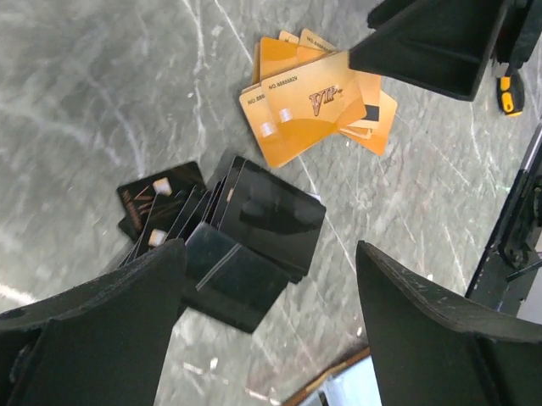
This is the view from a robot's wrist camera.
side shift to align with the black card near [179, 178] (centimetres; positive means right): -6
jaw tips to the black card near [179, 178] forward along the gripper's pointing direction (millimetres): 82
